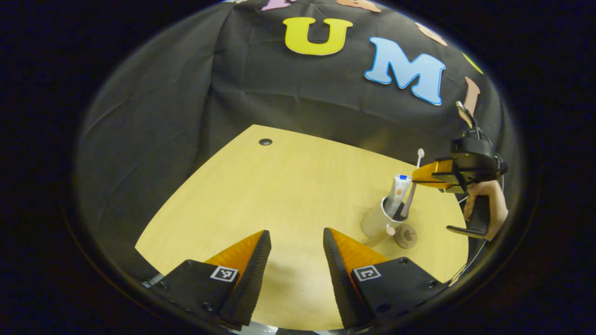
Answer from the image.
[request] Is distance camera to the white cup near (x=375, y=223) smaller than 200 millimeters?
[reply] Nope.
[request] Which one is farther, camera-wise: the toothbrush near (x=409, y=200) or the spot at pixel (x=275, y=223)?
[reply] Probably the spot at pixel (x=275, y=223).
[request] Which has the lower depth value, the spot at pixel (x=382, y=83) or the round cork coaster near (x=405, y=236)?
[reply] Should be the round cork coaster near (x=405, y=236).
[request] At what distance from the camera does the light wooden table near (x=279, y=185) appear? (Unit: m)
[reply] It's roughly 0.436 meters from the lens.
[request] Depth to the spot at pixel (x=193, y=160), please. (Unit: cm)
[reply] That's 76.0 centimeters.
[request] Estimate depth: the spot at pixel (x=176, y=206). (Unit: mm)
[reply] Roughly 310 millimeters from the viewpoint.
